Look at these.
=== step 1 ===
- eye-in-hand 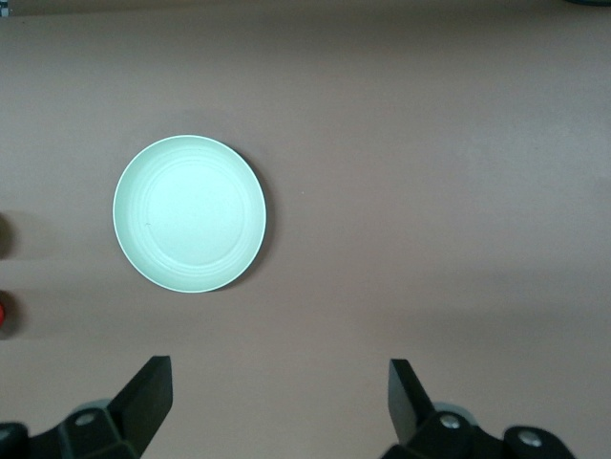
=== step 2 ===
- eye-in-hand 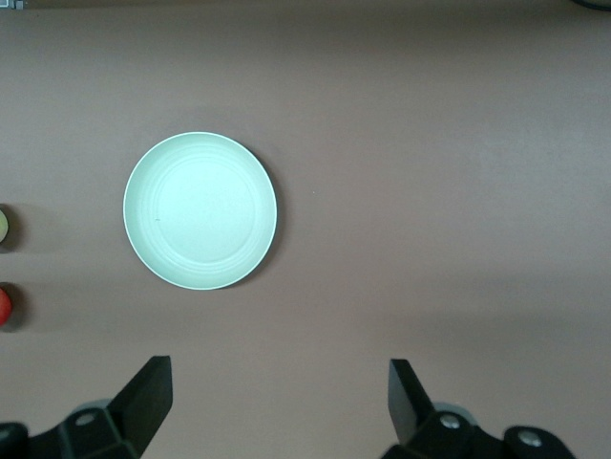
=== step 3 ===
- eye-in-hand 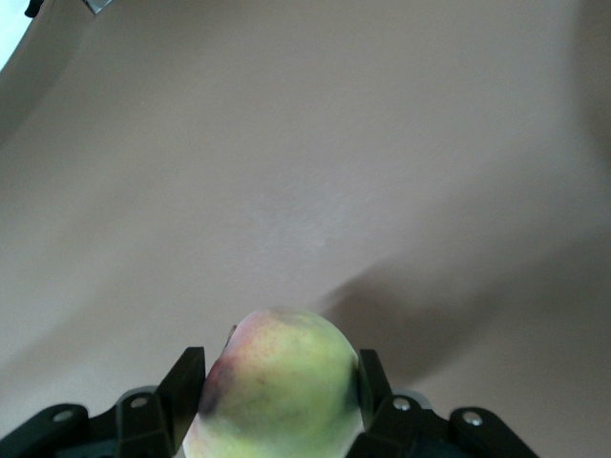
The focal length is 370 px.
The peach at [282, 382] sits 5 inches from the camera.
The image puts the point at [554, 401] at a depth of 9 inches.
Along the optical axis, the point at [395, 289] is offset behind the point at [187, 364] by 4 inches.
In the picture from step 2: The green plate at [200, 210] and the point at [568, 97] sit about 21 inches from each other.
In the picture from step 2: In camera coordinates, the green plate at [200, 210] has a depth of 22 inches.
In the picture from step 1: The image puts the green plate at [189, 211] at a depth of 22 inches.
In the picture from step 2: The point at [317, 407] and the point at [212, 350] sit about 7 inches from each other.
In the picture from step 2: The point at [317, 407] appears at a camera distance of 22 inches.
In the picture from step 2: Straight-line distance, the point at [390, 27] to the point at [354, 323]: 17 inches.
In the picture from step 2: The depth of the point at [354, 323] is 22 inches.
